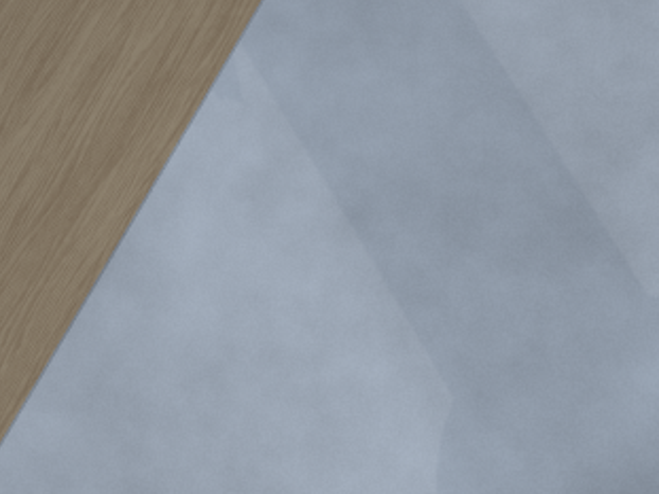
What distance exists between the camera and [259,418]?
22.4 centimetres

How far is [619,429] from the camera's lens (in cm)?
21.4

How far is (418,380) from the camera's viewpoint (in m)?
0.22

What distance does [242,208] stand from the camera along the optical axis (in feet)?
0.78

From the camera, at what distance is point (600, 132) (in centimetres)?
23.0

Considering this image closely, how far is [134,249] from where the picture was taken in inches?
9.39

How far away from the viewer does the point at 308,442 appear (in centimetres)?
22.2
